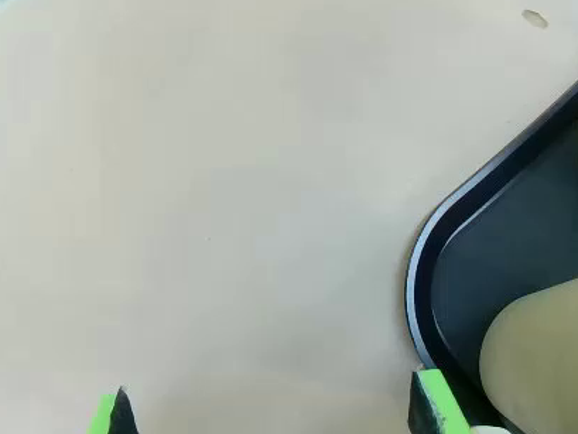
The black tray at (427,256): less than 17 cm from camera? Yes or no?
no
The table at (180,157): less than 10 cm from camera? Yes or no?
no
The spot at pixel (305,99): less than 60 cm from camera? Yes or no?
yes
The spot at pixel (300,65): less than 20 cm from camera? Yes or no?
no
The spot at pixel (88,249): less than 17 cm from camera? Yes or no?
no
